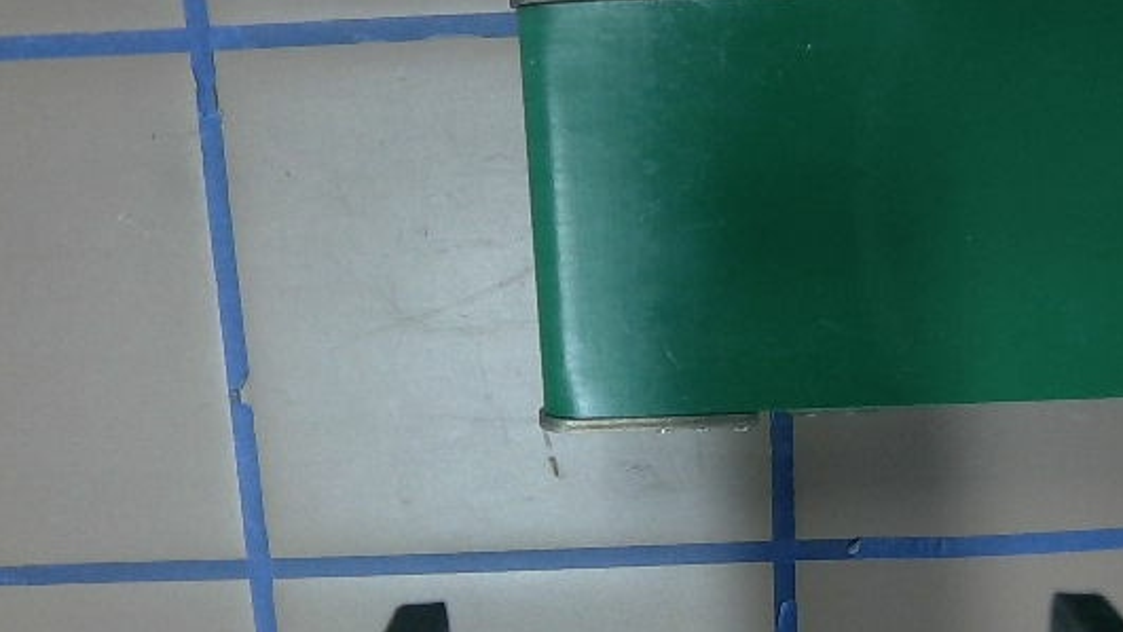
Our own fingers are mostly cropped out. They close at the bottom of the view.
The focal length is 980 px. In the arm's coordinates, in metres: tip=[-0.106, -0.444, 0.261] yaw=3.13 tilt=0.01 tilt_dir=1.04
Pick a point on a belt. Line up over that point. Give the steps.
Belt: at (933, 182)
Going straight down, the gripper lands at: (707, 358)
Offset right in the picture ≈ 0.081 m
Offset up in the picture ≈ 0.062 m
Picture right, in the arm's axes = (cos(yaw), sin(yaw)) = (cos(3.13), sin(3.13)) = (-1.000, 0.012)
Picture up, in the arm's axes = (-sin(yaw), cos(yaw)) = (-0.012, -1.000)
Move = offset right · picture right + offset up · picture up = 0.081 · (-1.000, 0.012) + 0.062 · (-0.012, -1.000) = (-0.082, -0.061) m
Goal = tip + move = (-0.106, -0.444) + (-0.082, -0.061) = (-0.188, -0.505) m
Distance to move = √((-0.082)² + (-0.061)²) = 0.102 m
Already lined up (within 0.02 m)? 0.102 ≥ 0.02, so no
